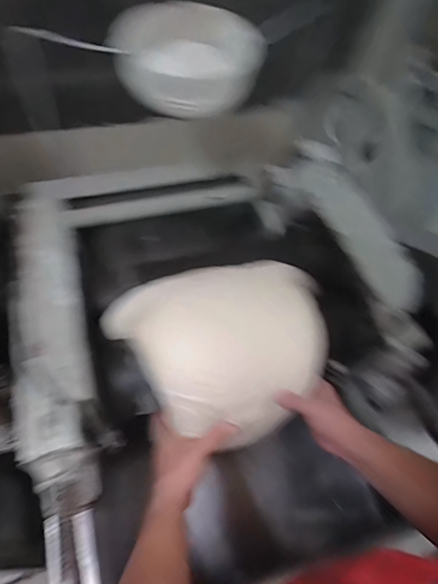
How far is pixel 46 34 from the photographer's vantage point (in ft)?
1.446

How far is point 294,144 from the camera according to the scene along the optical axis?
0.916 m

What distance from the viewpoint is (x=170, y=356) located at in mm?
511

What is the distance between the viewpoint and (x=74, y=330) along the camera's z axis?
18.53 inches

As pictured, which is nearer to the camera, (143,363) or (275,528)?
(143,363)

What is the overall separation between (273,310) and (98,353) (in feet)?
0.855

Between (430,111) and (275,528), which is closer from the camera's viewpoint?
(275,528)

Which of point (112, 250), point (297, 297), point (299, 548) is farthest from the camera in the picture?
point (112, 250)

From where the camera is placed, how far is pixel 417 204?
1071mm

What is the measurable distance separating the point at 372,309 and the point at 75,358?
41.4 centimetres

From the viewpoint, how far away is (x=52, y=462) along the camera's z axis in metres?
0.468

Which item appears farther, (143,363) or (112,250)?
(112,250)

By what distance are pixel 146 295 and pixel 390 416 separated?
1.495 feet

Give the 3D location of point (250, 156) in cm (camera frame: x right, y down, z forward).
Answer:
(9.4, -40.5, 114.7)

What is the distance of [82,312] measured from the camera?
49.6cm

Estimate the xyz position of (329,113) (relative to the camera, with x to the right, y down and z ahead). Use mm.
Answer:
(281, -455, 977)

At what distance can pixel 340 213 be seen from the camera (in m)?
0.607

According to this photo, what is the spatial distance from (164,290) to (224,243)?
0.343m

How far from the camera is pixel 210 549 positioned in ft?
2.724

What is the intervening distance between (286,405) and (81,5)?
3.038 ft

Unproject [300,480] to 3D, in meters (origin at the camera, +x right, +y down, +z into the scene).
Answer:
(0.198, 0.458, 0.932)

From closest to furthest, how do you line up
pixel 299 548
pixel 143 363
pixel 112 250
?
pixel 143 363 < pixel 299 548 < pixel 112 250

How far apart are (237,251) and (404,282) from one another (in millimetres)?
380
